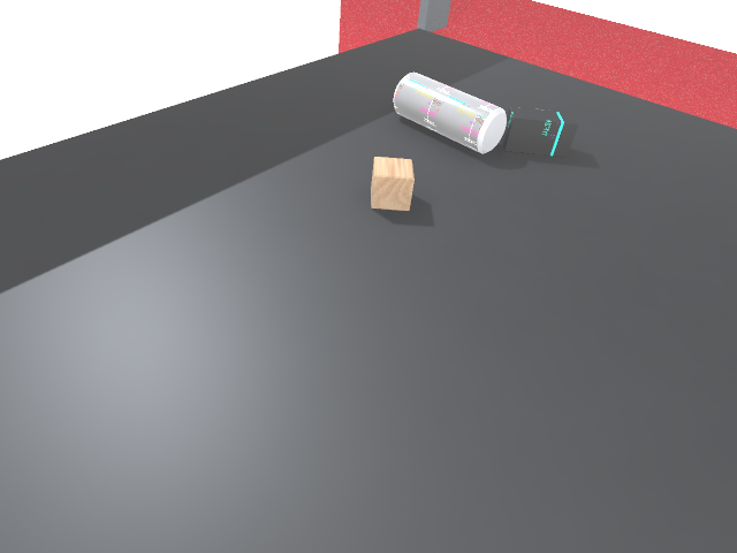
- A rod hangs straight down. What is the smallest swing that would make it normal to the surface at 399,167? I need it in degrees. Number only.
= 0
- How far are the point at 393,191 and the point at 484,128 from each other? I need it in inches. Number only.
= 6.2
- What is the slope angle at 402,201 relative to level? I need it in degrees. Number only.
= 90
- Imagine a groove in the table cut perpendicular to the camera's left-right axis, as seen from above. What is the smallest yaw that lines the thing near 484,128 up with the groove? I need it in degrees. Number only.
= 50
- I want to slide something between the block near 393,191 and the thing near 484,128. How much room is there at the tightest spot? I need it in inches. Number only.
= 4.4
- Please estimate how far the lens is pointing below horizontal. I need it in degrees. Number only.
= 41
